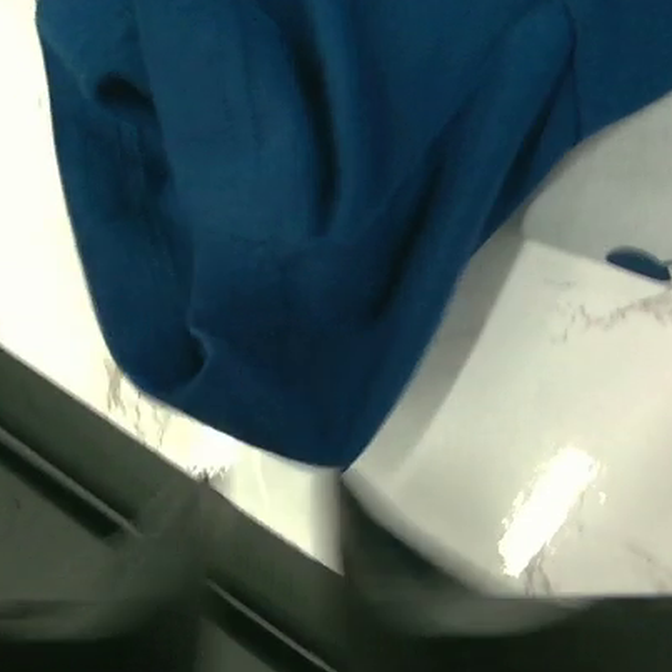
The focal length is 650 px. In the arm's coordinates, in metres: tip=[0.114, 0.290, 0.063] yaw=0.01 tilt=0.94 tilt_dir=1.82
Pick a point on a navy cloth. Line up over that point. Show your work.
Navy cloth: at (292, 165)
Where the gripper would land: (308, 472)
Offset right in the image: about 0.004 m
Offset up in the image: about 0.075 m
Image right, in the arm's axes = (cos(yaw), sin(yaw)) = (cos(0.01), sin(0.01)) = (1.000, 0.010)
Image up, in the arm's axes = (-sin(yaw), cos(yaw)) = (-0.010, 1.000)
Move = offset right * image right + offset up * image up = 0.004 * (1.000, 0.010) + 0.075 * (-0.010, 1.000) = (0.003, 0.075) m
Target = tip + move = (0.114, 0.290) + (0.003, 0.075) = (0.117, 0.365) m
Distance to move = sqrt(0.003^2 + 0.075^2) = 0.075 m
Already lined up (within 0.02 m)? 0.075 >= 0.02, so no
